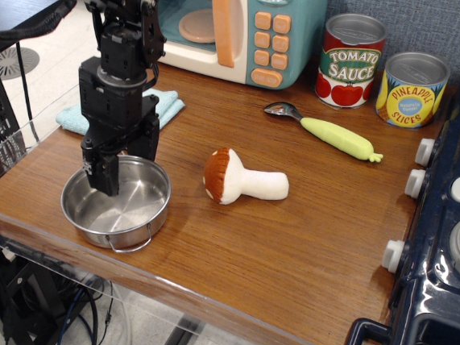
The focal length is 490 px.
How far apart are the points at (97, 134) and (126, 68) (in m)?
0.061
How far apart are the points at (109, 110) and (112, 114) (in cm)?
0.3
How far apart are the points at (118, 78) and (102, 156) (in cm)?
6.6
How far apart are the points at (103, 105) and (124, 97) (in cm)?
2.5
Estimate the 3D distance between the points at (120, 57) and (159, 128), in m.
0.100
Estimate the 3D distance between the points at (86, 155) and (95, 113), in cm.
4.1
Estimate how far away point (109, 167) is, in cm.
41.5
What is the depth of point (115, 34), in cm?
37.4
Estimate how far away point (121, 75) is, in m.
0.390
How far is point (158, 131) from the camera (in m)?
0.470
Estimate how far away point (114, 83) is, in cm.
38.5
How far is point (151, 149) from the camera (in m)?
0.475
